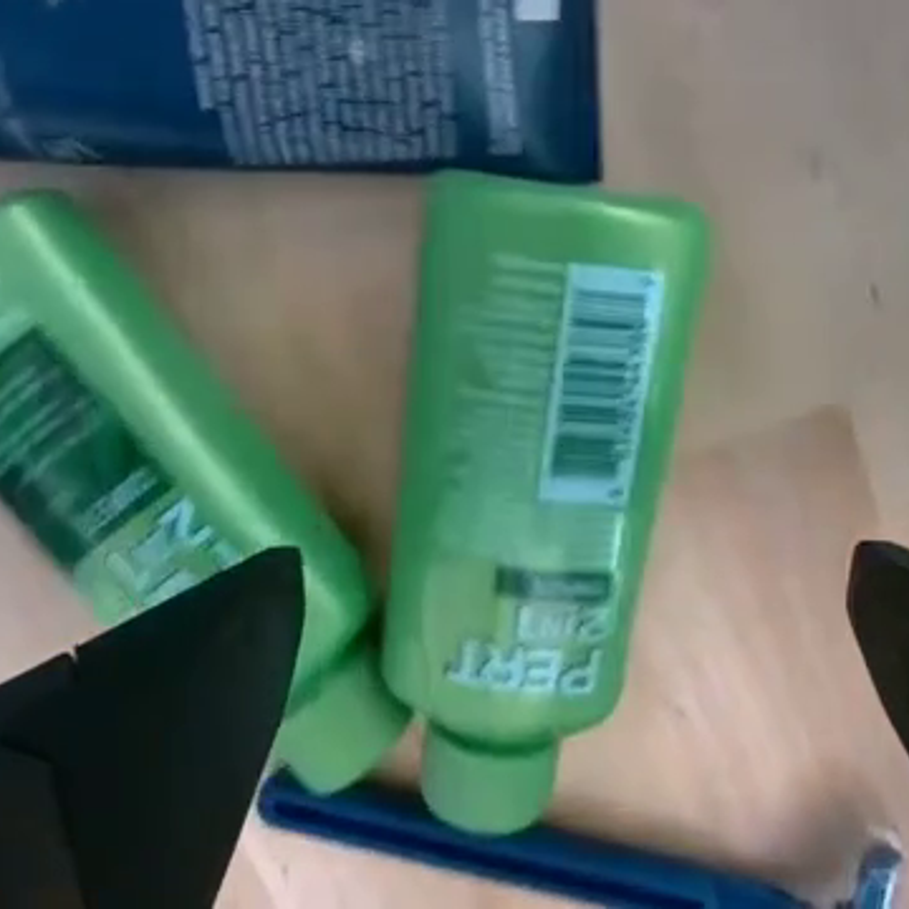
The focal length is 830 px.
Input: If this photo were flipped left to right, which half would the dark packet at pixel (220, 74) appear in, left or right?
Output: right
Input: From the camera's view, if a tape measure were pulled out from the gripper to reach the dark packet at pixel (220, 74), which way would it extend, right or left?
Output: left
